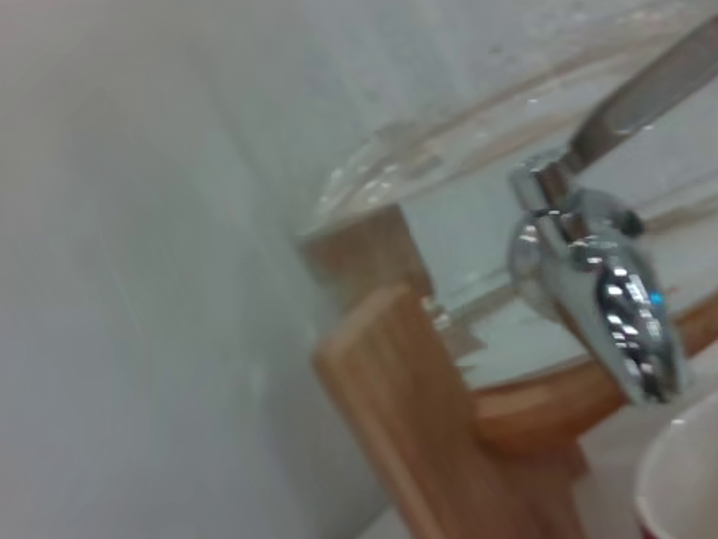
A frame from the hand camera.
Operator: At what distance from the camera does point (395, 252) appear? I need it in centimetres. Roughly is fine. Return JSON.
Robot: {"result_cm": 27}
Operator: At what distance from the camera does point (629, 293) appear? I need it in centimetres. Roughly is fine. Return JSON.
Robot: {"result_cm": 21}
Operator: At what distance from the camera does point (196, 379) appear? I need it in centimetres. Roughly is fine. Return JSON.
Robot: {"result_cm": 41}
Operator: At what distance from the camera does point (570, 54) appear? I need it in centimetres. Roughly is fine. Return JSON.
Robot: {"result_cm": 24}
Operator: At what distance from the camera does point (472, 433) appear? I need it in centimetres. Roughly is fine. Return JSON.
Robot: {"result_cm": 26}
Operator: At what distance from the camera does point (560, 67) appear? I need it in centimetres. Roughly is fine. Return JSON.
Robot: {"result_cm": 24}
